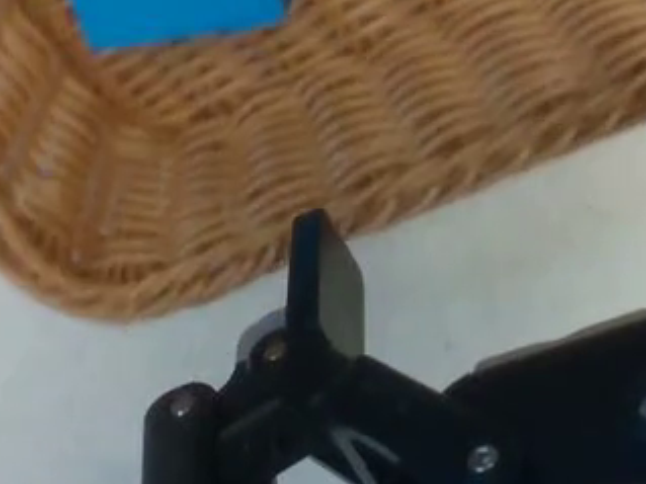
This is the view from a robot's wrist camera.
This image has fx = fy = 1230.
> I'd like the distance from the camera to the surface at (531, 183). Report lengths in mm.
approx. 383 millimeters
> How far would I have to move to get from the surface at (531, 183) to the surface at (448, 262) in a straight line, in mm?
approx. 39 millimeters
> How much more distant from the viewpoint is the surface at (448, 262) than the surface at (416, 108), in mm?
approx. 75 millimeters
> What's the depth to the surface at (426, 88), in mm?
approx. 329 millimeters
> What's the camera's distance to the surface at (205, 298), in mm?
approx. 338 millimeters
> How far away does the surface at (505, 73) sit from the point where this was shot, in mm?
approx. 319 millimeters
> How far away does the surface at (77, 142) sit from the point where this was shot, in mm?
approx. 355 millimeters
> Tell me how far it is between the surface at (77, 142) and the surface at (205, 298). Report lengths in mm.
approx. 59 millimeters
